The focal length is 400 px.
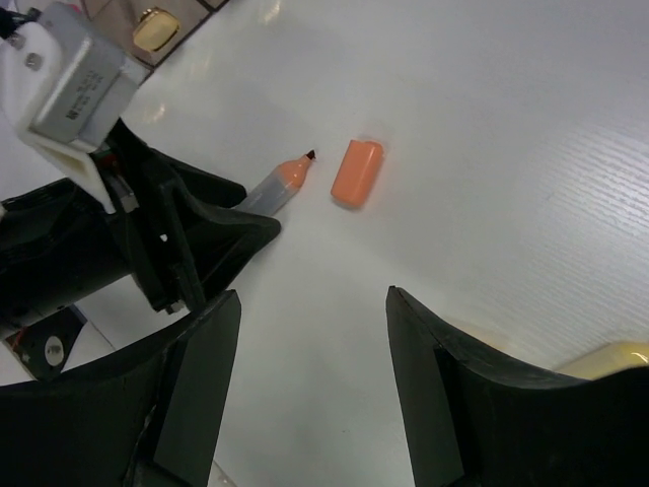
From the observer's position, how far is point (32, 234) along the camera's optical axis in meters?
0.19

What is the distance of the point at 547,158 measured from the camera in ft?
0.72

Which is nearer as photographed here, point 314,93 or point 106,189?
point 106,189

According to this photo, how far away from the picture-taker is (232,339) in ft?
0.45

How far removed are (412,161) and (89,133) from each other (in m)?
0.18

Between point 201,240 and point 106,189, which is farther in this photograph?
point 201,240

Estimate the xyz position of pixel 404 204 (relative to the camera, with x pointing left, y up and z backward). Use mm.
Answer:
(-49, 27, -255)

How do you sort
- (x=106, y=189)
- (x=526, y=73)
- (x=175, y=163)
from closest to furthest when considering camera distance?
(x=106, y=189)
(x=526, y=73)
(x=175, y=163)

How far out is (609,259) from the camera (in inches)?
8.03

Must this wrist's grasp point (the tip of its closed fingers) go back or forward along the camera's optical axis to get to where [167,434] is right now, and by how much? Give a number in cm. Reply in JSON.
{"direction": "back", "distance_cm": 6.8}

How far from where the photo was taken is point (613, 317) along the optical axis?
0.20m

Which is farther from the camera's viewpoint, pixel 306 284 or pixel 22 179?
pixel 22 179

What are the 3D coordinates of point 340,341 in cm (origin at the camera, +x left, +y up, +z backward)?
(-0.9, -6.4, -26.9)

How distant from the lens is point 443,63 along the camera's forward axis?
0.816 ft

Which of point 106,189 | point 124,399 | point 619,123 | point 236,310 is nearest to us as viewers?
point 124,399

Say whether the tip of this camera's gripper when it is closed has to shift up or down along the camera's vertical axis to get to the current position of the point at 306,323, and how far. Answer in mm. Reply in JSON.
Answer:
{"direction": "down", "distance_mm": 35}

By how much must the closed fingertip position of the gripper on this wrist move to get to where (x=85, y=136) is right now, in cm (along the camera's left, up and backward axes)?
(8.6, 6.1, -0.2)

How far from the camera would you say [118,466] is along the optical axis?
65mm

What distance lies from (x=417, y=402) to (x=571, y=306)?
15.5cm

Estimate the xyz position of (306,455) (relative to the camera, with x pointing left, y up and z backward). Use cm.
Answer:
(1.4, -14.4, -27.5)

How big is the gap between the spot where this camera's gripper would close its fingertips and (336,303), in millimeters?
125

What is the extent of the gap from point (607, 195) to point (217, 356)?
20.8 centimetres

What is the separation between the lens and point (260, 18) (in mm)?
316

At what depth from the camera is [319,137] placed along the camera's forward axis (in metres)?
0.29

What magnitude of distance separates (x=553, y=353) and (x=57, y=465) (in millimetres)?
226

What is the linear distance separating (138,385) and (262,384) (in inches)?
9.39
